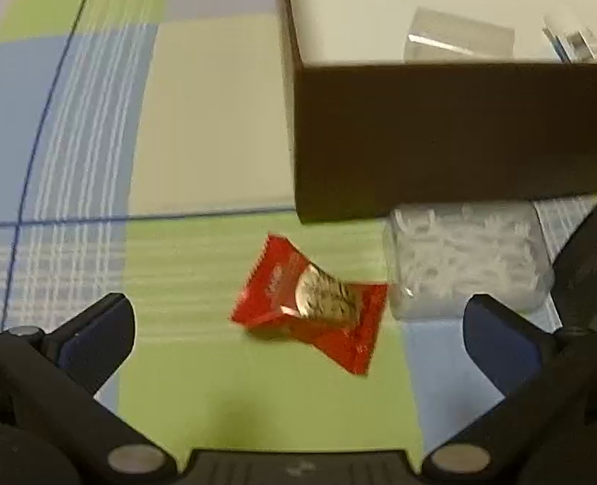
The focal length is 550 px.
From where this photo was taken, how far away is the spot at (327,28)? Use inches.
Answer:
15 inches.
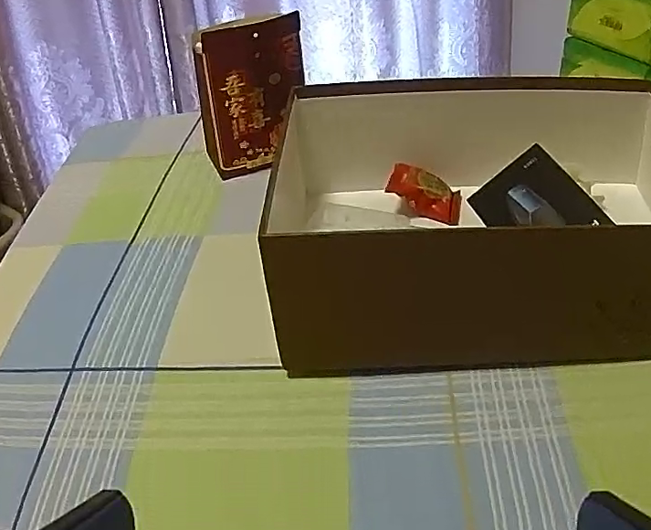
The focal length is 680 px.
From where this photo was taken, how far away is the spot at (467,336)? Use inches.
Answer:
18 inches.
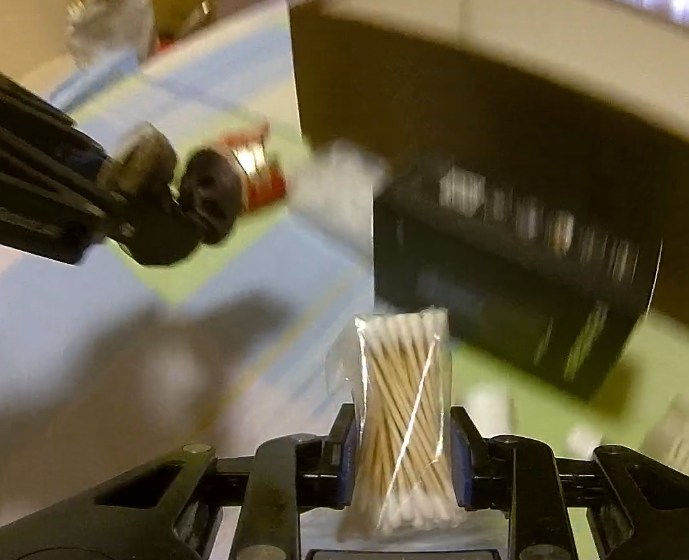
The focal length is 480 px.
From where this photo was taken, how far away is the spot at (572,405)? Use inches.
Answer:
8 inches.
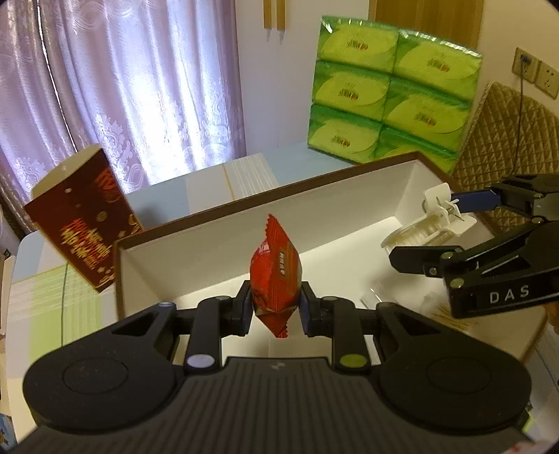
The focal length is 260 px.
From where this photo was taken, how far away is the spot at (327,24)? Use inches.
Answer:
13 inches.
